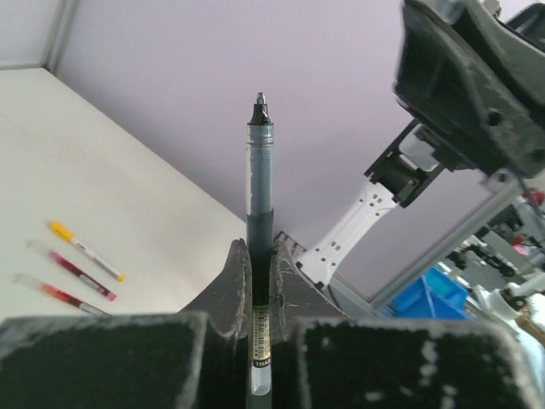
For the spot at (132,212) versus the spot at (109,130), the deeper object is the spot at (109,130).
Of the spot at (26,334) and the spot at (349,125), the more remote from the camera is the spot at (349,125).
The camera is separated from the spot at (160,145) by 36.7 inches.
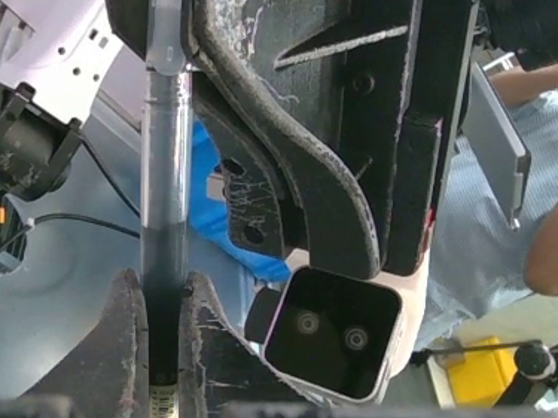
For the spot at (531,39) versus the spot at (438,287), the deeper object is the spot at (438,287).
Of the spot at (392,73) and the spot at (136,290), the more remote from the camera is the spot at (392,73).
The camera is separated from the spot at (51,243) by 24.3 inches.
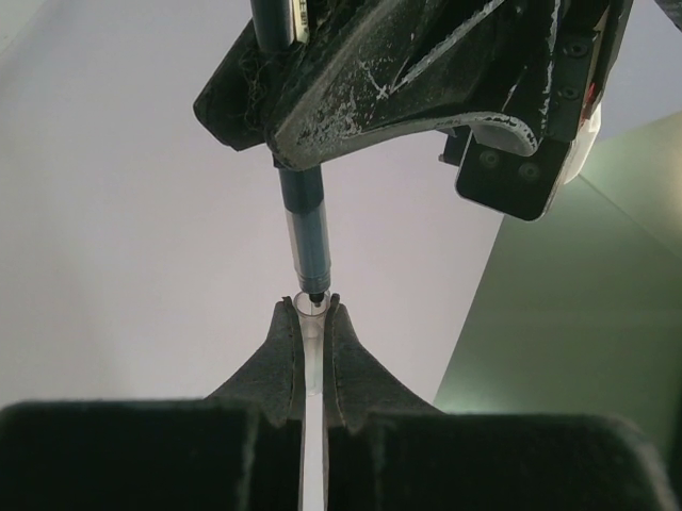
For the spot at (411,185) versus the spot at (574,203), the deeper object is the spot at (574,203).
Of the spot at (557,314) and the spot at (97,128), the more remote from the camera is the spot at (557,314).
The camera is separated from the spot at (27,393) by 25.7 inches.
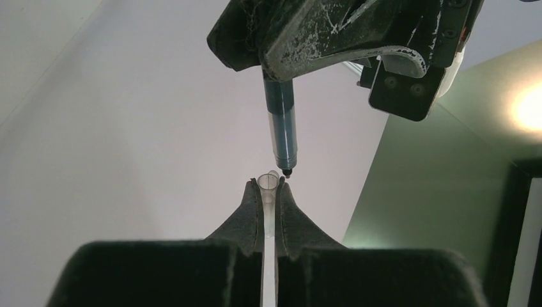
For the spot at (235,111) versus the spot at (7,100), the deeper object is the spot at (235,111).
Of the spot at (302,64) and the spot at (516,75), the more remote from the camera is the spot at (516,75).
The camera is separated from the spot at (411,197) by 41.9 inches.
